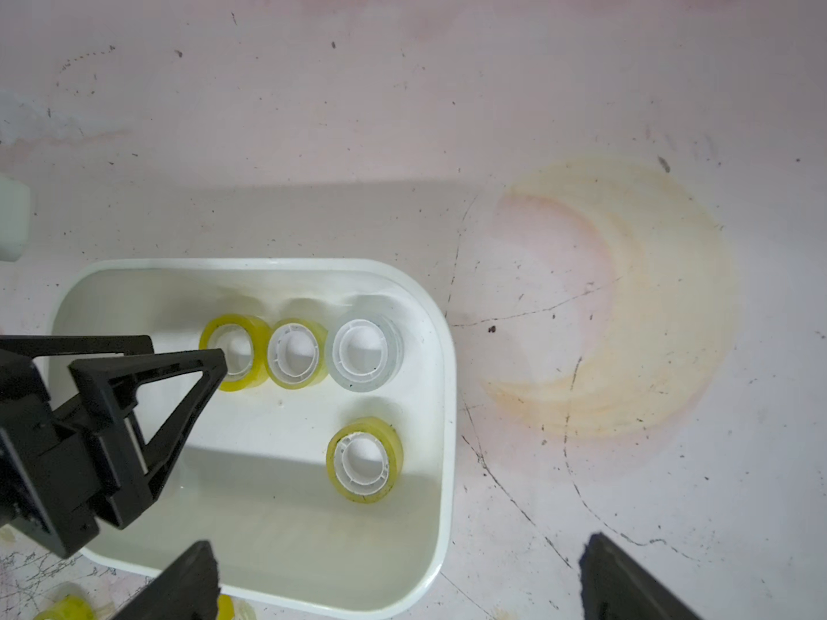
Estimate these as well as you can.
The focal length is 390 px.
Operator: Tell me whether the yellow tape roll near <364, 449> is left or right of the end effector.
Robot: left
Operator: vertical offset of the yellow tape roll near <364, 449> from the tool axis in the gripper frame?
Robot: down by 0.085 m
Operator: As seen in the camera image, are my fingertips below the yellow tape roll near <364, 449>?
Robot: yes
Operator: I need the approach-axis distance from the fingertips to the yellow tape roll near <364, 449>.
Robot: 0.133 m
